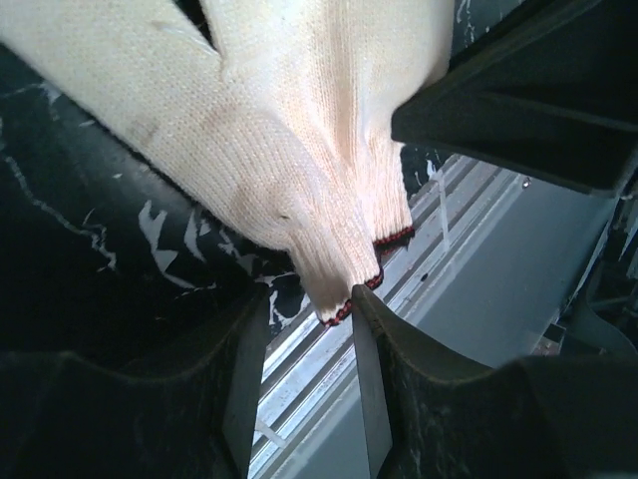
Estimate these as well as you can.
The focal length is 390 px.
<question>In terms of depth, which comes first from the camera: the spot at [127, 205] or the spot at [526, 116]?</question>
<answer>When the spot at [127, 205] and the spot at [526, 116] are compared by distance to the camera, the closer is the spot at [127, 205].</answer>
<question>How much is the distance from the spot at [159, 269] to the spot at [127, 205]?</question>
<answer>The distance of the spot at [159, 269] from the spot at [127, 205] is about 0.9 inches.</answer>
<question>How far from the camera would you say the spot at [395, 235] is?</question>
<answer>Relative to the camera, the spot at [395, 235] sits at a depth of 7.0 inches.</answer>
